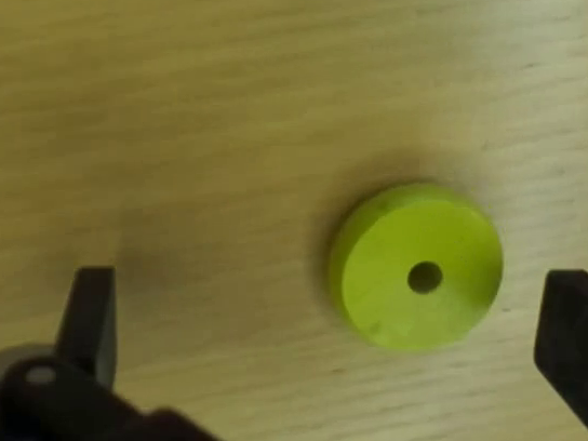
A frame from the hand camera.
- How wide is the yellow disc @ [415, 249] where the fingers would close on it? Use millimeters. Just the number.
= 37
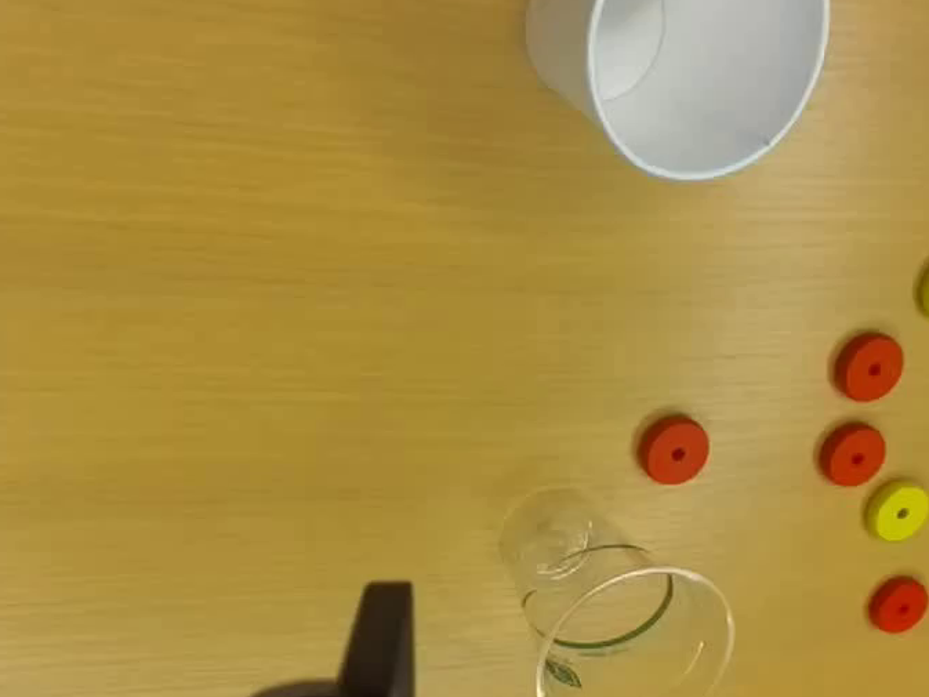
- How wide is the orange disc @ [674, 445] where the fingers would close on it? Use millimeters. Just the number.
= 37
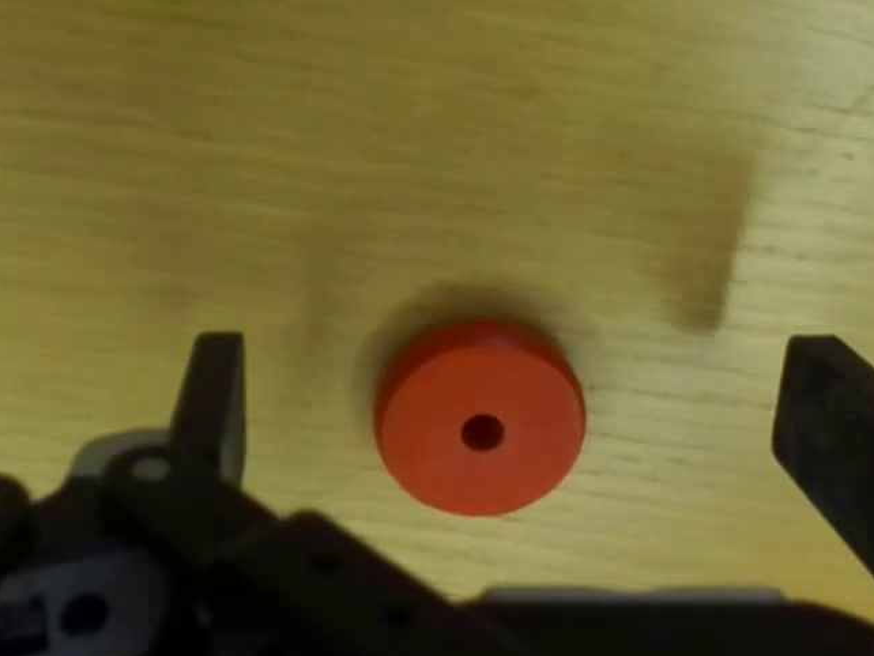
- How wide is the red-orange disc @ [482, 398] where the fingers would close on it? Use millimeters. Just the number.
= 36
